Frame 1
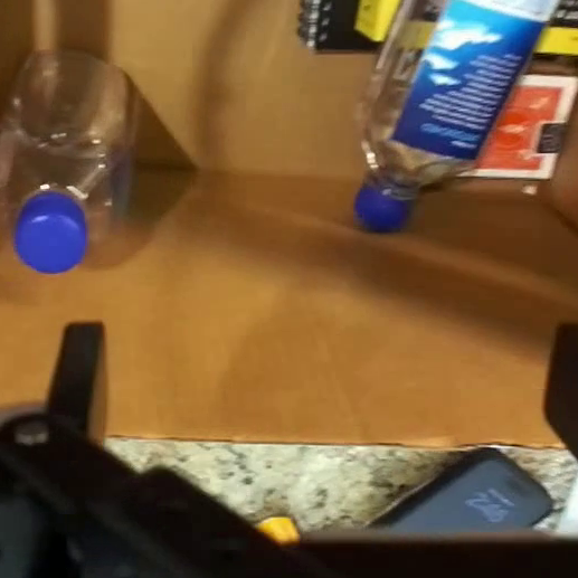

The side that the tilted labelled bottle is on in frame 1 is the right.
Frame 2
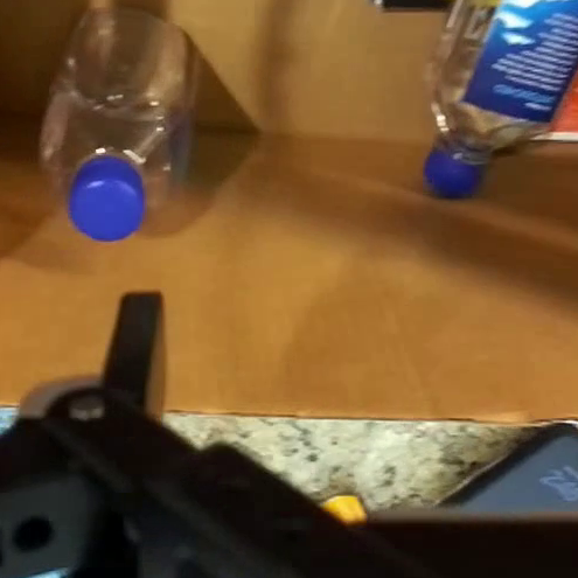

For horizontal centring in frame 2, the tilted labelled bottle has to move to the left.
